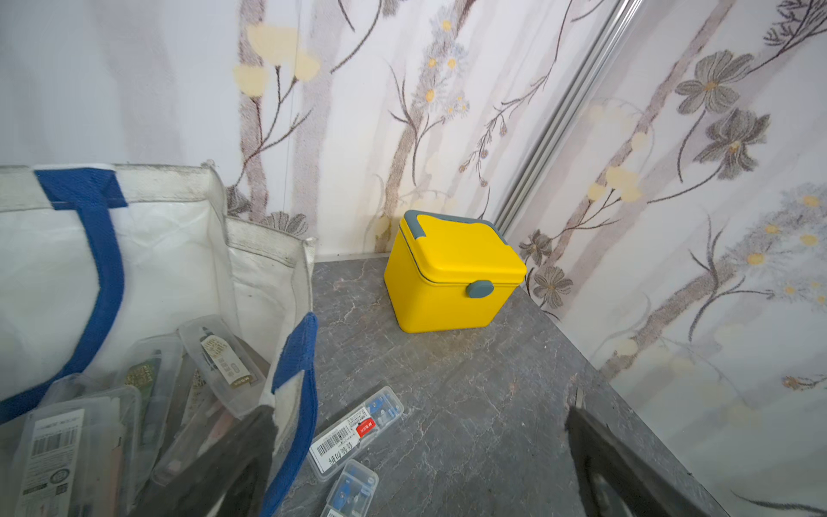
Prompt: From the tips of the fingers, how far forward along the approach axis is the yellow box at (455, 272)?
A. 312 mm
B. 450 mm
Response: A. 312 mm

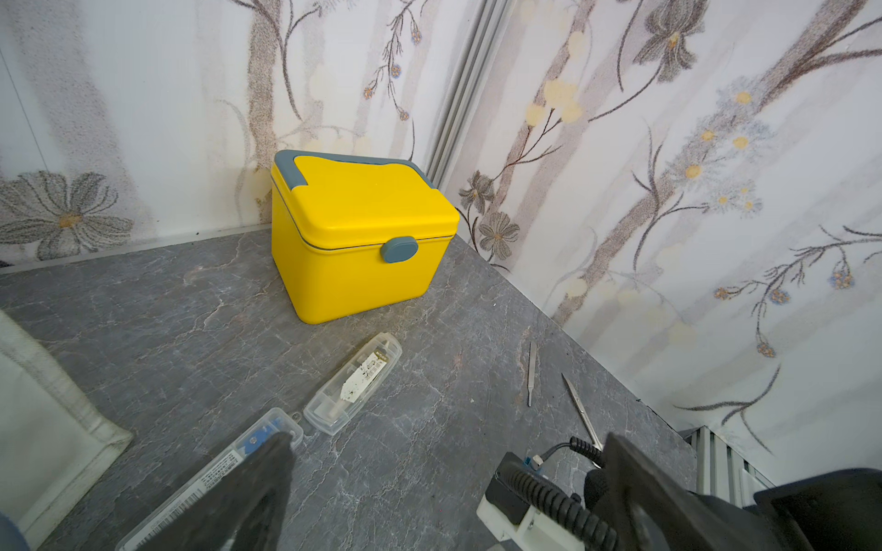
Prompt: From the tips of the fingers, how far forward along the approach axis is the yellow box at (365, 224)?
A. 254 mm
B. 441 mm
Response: A. 254 mm

